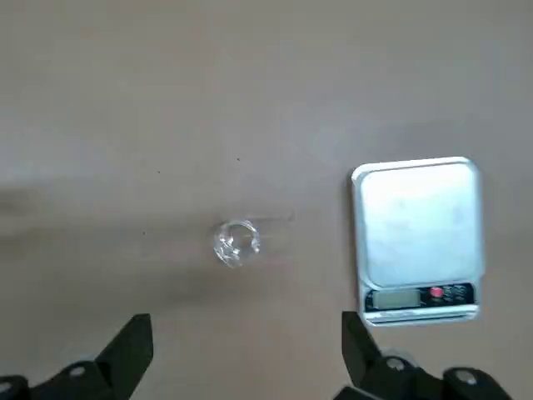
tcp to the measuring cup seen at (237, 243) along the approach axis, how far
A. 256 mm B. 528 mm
A.
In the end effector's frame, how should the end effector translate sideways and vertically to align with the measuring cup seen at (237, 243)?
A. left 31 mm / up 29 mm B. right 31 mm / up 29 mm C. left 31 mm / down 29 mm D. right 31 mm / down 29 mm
C.
